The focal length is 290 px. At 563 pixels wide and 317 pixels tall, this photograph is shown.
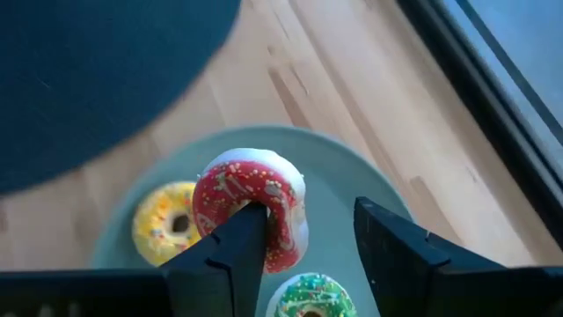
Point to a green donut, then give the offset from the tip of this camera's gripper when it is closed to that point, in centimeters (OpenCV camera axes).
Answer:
(307, 298), offset (0.1, 5.9, 4.9)

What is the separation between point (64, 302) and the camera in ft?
0.117

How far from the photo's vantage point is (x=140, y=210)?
158 mm

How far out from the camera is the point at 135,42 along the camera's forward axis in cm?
21.1

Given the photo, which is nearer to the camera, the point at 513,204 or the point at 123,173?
the point at 123,173

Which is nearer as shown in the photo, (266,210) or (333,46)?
(266,210)

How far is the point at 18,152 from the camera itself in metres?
0.174

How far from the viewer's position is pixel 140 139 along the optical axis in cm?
18.9

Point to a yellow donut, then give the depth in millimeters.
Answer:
(167, 224), 157 millimeters

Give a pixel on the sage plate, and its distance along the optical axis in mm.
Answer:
(342, 190), 192 mm

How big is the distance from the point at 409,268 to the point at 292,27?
0.219 meters

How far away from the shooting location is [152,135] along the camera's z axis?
0.192 metres

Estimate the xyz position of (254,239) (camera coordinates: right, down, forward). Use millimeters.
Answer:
(-9, 22, 80)

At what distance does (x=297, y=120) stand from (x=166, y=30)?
12.3 cm

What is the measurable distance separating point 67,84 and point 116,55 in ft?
0.125

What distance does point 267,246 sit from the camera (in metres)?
0.101

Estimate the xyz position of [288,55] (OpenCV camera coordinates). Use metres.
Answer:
(0.001, -0.084, 0.228)

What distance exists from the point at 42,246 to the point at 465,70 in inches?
12.63

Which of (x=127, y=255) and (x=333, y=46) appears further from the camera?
(x=333, y=46)

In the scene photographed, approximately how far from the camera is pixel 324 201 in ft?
0.630
